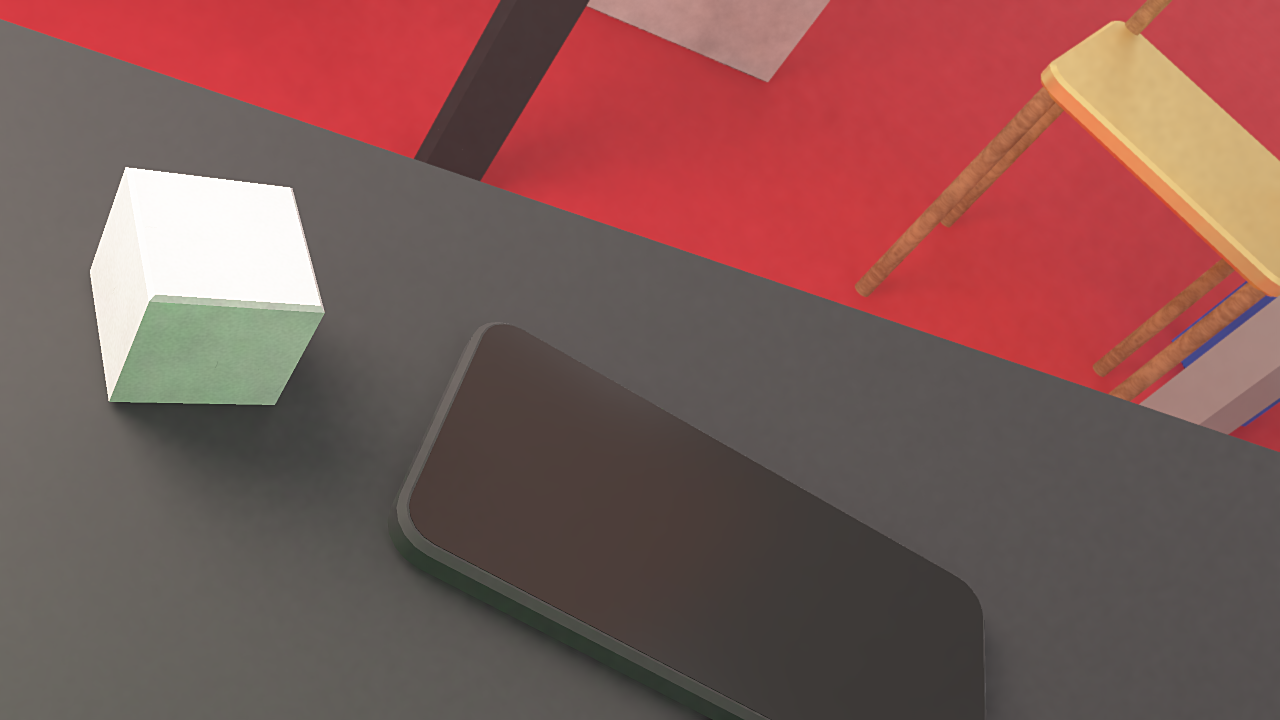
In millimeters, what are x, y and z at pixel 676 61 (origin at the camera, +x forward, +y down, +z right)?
(2172, -510, 62)

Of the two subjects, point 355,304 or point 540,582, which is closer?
point 540,582

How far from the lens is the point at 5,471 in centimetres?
22.6

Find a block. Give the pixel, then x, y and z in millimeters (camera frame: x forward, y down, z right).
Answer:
[202,290], at (231, -13, -79)

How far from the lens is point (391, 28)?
5.943 feet

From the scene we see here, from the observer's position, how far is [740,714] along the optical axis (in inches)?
10.54

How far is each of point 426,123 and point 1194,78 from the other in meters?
2.738

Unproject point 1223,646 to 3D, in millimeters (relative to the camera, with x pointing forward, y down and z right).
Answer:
(390, 88, 179)

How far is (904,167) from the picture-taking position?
7.759 feet

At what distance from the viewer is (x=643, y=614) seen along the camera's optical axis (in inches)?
10.61

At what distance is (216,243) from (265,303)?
15 millimetres

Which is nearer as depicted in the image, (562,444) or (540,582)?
(540,582)

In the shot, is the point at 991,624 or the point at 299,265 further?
the point at 991,624

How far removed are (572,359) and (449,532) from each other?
0.214ft

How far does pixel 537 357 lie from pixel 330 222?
0.060 metres

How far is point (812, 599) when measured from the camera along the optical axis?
0.979ft

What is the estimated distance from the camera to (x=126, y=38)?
152.5cm

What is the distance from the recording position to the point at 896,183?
7.575 ft
